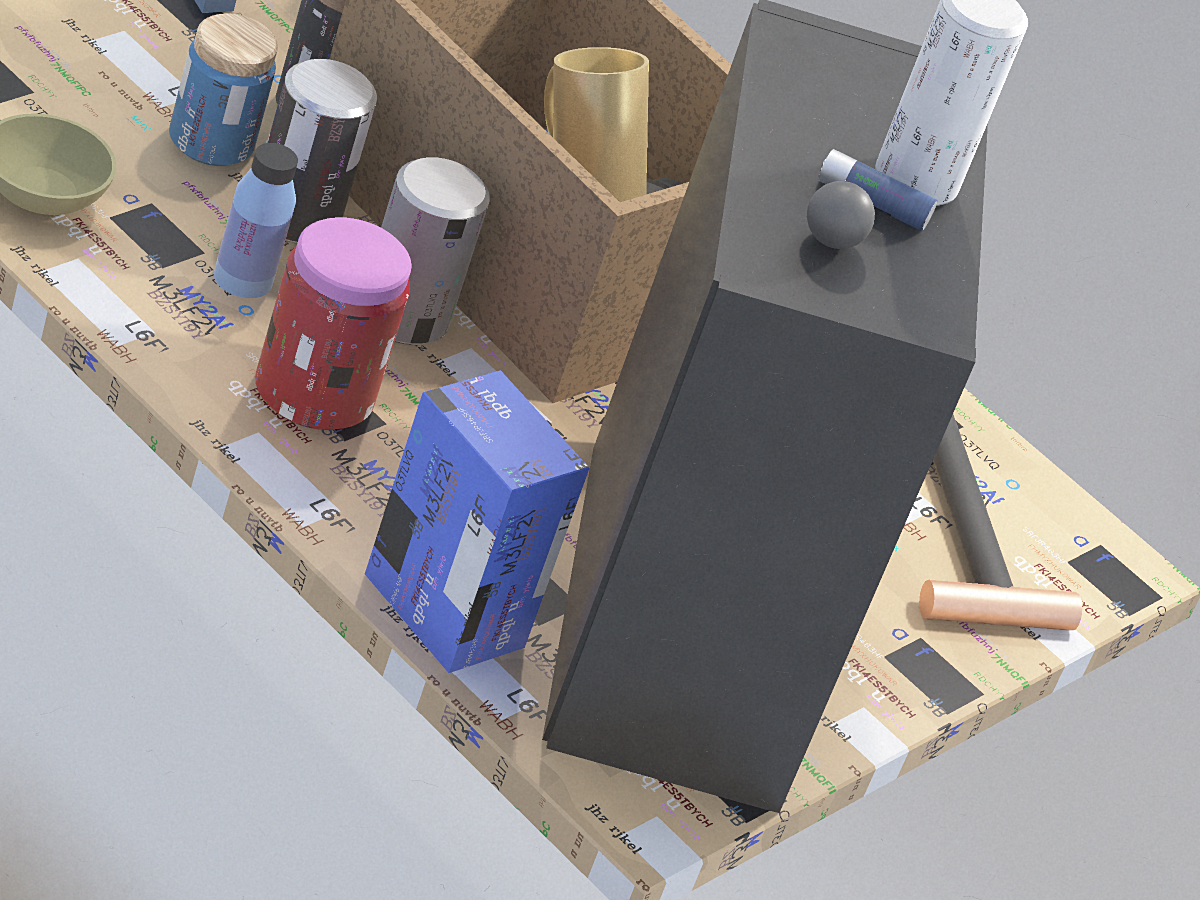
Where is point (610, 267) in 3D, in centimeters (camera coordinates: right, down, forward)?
(0.7, -12.5, 268.7)

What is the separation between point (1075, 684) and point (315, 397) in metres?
1.254

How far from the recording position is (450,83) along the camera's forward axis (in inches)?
108.19

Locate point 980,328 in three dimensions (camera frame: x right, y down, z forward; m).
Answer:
(0.394, -0.126, 4.074)

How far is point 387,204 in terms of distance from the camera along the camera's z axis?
9.316ft

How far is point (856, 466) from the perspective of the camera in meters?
2.325

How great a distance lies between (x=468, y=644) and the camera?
251.2cm

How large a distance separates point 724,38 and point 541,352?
165.8 cm

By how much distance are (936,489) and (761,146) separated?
496 millimetres

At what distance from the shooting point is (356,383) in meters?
2.640

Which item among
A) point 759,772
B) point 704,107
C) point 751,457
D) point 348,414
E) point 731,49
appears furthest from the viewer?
point 731,49

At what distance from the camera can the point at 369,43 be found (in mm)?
2806

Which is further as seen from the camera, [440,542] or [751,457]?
[440,542]

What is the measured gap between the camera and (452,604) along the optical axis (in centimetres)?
249.9

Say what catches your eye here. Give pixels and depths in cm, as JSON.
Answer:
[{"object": "mug", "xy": [602, 115], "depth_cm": 272.9}, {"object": "bowl", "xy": [52, 164], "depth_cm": 279.5}]

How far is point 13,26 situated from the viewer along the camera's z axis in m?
2.916

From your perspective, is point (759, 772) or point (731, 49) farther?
point (731, 49)

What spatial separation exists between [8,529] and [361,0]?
2.754 ft
